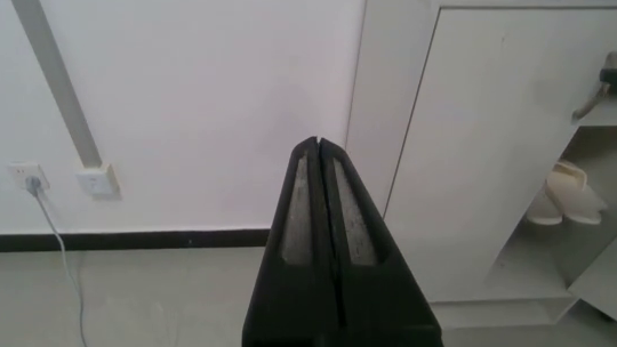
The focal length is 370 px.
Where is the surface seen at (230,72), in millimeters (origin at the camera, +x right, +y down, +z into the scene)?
(-168, -214, 765)

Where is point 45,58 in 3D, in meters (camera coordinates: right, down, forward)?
(-0.518, -0.225, 0.678)

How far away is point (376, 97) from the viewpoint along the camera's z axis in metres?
0.66

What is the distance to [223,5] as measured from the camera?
684mm

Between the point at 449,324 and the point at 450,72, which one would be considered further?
the point at 449,324

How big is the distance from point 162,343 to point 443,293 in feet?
2.29

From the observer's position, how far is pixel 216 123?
0.83 metres

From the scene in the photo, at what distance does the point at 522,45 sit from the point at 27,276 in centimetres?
124.0

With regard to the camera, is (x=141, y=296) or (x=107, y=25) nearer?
(x=107, y=25)

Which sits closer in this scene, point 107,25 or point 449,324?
point 107,25

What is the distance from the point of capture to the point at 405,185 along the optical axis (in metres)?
0.61

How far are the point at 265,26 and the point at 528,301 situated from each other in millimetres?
1033

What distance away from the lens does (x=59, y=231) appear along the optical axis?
976 mm

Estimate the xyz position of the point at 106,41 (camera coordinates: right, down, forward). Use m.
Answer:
(-0.400, -0.261, 0.692)

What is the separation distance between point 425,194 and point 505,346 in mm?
649

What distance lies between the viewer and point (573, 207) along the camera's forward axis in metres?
0.83

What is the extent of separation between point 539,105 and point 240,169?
0.64 meters

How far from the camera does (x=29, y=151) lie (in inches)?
32.04

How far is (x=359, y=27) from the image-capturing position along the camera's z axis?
0.74m

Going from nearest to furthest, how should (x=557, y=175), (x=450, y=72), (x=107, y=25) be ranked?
(x=450, y=72) < (x=107, y=25) < (x=557, y=175)

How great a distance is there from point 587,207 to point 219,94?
0.85 metres

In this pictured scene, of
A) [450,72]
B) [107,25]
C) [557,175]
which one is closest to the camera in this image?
[450,72]

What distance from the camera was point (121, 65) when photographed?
0.72 metres
